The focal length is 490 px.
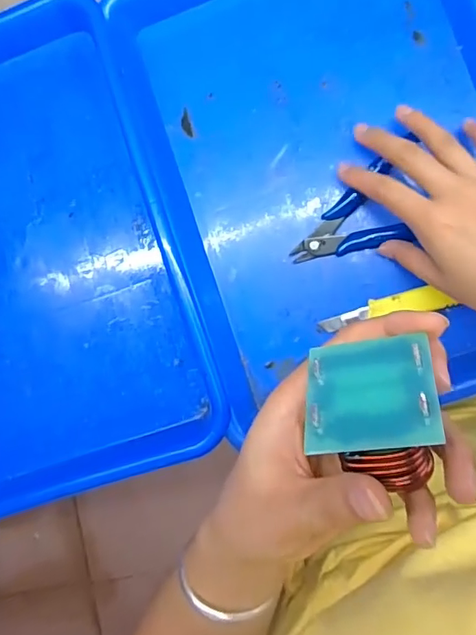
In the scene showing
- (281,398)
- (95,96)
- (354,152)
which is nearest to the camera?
(281,398)

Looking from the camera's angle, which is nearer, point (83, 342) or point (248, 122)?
point (248, 122)

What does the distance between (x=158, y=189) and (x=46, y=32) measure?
15.1 cm

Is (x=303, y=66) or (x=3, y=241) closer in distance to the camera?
(x=303, y=66)

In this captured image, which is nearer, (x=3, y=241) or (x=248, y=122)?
(x=248, y=122)

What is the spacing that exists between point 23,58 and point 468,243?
13.51 inches

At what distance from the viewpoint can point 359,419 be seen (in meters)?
0.169

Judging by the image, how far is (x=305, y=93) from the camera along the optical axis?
1.069 feet

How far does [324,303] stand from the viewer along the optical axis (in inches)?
13.12

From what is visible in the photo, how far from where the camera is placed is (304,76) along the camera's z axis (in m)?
0.325

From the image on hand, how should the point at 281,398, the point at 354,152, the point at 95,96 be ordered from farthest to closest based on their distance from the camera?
1. the point at 95,96
2. the point at 354,152
3. the point at 281,398

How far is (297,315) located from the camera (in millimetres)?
338

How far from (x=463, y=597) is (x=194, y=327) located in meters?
0.204

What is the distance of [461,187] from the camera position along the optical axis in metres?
0.255

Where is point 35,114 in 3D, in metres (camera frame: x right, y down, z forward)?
(-0.151, -0.154, 0.368)

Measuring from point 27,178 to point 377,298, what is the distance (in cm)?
27.2

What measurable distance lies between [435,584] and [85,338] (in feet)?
0.882

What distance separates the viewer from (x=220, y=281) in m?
0.347

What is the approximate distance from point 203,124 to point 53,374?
0.699 feet

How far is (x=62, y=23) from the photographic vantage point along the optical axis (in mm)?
341

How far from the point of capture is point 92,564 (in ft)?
4.075

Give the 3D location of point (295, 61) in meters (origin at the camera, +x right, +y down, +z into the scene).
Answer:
(0.041, -0.183, 0.326)

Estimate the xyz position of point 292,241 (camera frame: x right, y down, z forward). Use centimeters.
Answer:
(3.8, -5.4, 33.5)
